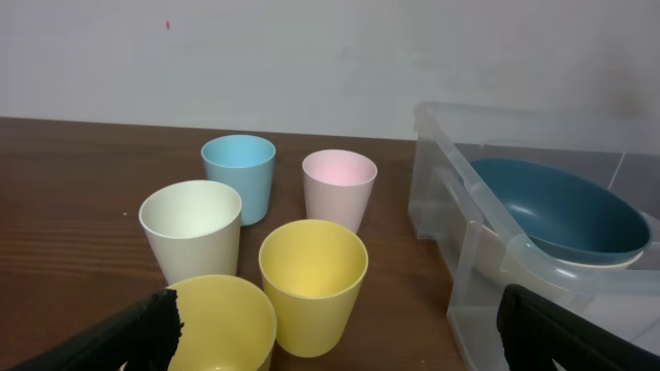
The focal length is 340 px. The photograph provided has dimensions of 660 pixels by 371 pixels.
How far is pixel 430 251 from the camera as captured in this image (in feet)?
1.20

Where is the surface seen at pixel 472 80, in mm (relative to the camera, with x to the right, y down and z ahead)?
(238, -179, 564)

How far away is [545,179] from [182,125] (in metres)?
0.56

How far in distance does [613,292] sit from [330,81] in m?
0.48

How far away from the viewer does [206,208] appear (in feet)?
0.97

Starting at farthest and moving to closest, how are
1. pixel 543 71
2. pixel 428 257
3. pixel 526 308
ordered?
pixel 543 71
pixel 428 257
pixel 526 308

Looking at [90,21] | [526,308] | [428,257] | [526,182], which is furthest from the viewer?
[90,21]

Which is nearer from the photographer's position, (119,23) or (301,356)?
(301,356)

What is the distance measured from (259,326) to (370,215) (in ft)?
0.75

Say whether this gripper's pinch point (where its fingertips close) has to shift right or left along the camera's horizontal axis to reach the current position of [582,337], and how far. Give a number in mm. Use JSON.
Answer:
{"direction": "right", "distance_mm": 47}

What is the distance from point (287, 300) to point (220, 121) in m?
0.46

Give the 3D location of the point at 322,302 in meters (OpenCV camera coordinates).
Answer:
(-0.006, 0.071, 0.205)

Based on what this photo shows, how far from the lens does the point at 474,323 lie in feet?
0.83

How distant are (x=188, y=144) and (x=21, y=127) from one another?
10.85 inches

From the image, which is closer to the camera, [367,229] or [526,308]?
[526,308]

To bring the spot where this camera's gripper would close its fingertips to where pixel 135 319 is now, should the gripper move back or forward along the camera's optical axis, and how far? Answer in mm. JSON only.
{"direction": "back", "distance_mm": 20}

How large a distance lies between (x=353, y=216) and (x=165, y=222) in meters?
0.17

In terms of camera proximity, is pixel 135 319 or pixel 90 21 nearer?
pixel 135 319

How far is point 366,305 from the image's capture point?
0.30 m

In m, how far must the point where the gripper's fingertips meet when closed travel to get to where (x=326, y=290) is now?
0.19

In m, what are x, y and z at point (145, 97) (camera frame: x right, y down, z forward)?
(-0.314, -0.150, 0.560)

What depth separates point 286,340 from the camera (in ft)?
0.78

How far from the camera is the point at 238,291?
20.6 centimetres

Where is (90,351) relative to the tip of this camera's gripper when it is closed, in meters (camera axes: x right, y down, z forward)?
(-0.045, -0.002, -0.033)

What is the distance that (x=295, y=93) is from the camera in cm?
56.6

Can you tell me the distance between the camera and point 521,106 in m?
0.59

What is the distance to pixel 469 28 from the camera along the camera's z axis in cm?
52.0
